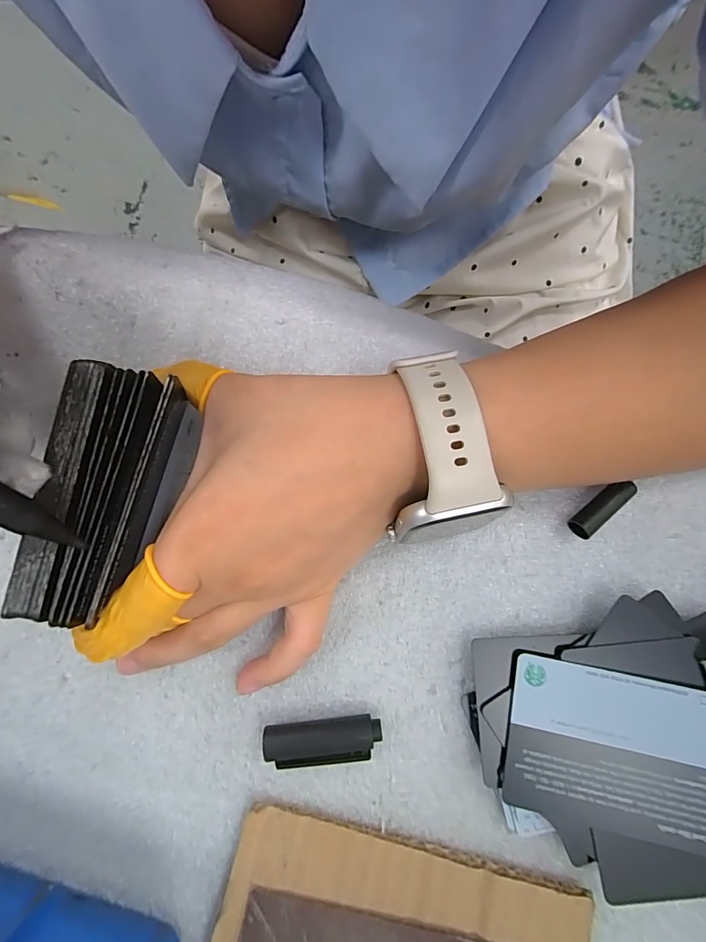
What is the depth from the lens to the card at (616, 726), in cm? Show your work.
Opposite edges: (578, 663), (578, 864)
Physical span across the line of sight ≈ 7.2 cm
Span in pixels = 864 - 663 = 201 px
Focal length ≈ 420 px
Distance from the camera = focal length * physical span / span in pixels = 420 * 7.2 / 201 = 15.0 cm
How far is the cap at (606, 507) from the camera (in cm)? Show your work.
Opposite edges: (574, 534), (632, 482)
Physical span across the line of sight ≈ 3.2 cm
Span in pixels = sqrt((632 - 574)^2 + (534 - 482)^2) = 78 px
Distance from the camera = focal length * physical span / span in pixels = 420 * 3.2 / 78 = 17.2 cm
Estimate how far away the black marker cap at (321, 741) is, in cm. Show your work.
Opposite edges: (262, 749), (382, 735)
Physical span across the line of sight ≈ 4.7 cm
Span in pixels = sqrt((382 - 262)^2 + (749 - 735)^2) = 121 px
Distance from the camera = focal length * physical span / span in pixels = 420 * 4.7 / 121 = 16.3 cm
